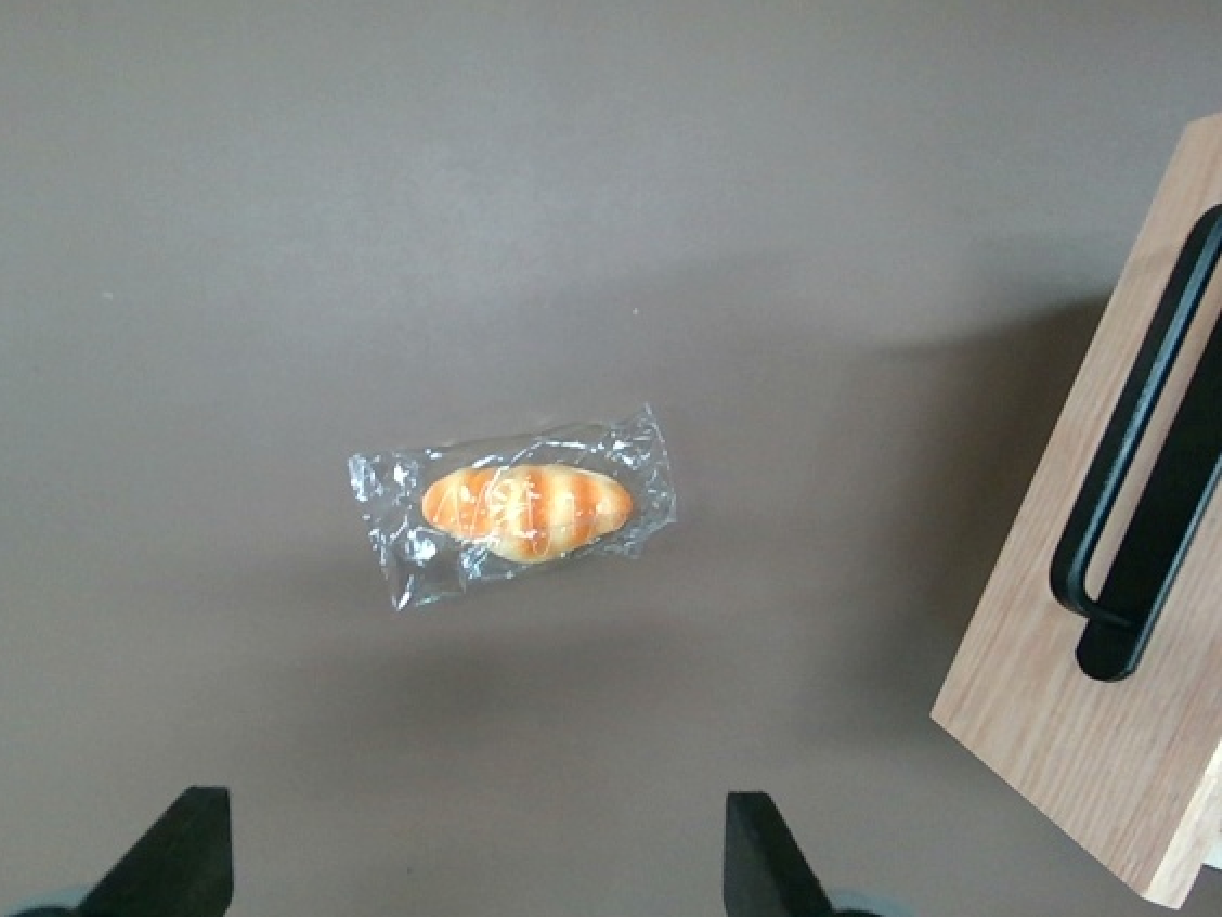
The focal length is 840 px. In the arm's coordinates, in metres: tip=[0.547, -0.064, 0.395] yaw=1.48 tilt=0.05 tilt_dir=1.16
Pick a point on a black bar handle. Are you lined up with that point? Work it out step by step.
Black bar handle: pixel (1181, 482)
Going straight down, the gripper lands at: (484, 477)
Error right in the image ≈ 0.261 m
Error up in the image ≈ 0.027 m
Image right, in the arm's axes = (cos(yaw), sin(yaw)) = (cos(1.48), sin(1.48)) = (0.091, 0.996)
Image up, in the arm's axes = (-sin(yaw), cos(yaw)) = (-0.996, 0.091)
Move = error right * image right + error up * image up = 0.261 * (0.091, 0.996) + 0.027 * (-0.996, 0.091) = (-0.003, 0.262) m
Goal = tip + move = (0.547, -0.064) + (-0.003, 0.262) = (0.544, 0.198) m
Length of the move = sqrt((-0.003)^2 + 0.262^2) = 0.262 m
Lined up (within 0.02 m)? 0.262 >= 0.02, so no
